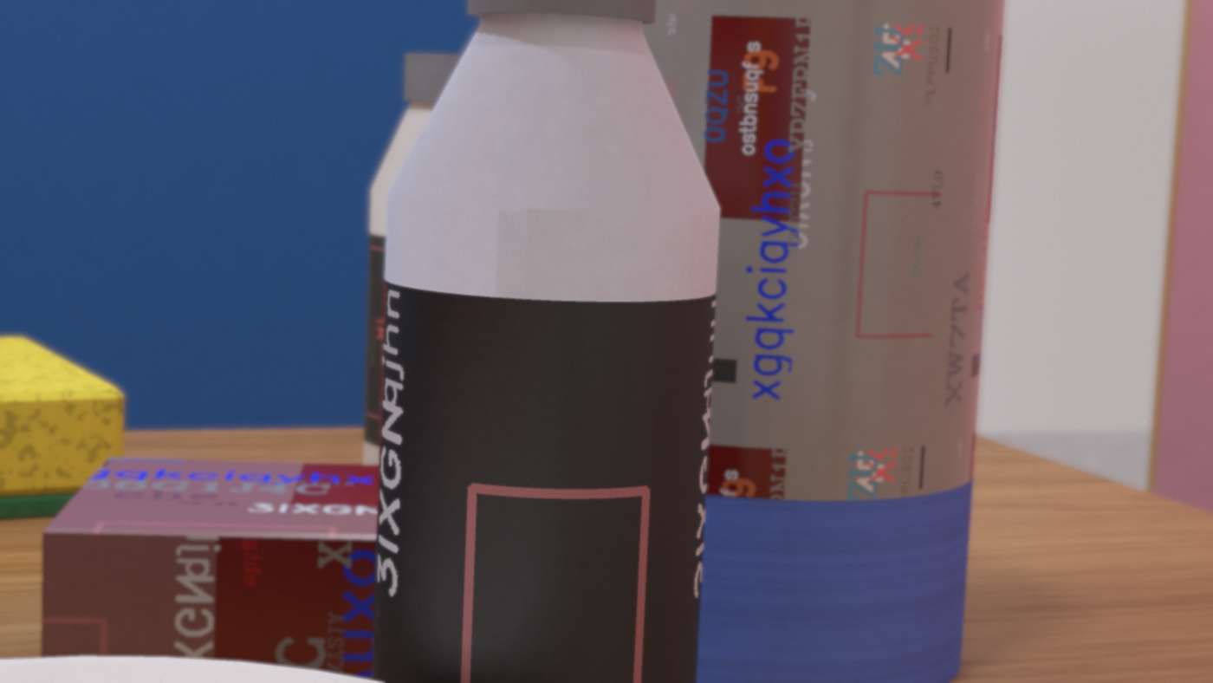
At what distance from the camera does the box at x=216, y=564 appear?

Close to 359 mm.

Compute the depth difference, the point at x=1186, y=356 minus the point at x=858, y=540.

by 399 mm

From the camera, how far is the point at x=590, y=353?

Its depth is about 286 mm.

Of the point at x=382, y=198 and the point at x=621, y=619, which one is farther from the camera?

That would be the point at x=382, y=198.

